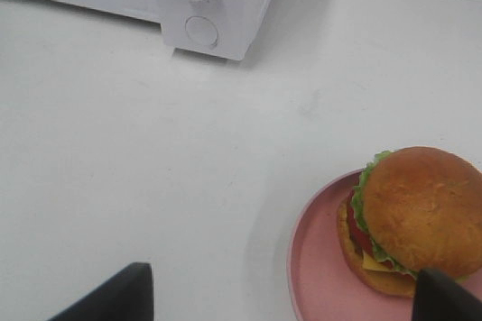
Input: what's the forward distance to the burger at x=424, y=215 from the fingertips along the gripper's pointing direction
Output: 6.7 inches.
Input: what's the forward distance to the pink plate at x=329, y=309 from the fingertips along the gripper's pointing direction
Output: 7.3 inches.
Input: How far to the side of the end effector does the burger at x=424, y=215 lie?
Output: Right: 3.7 inches.
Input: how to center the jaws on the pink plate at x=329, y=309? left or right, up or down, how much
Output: Right: 1.3 inches / down: 5.6 inches.
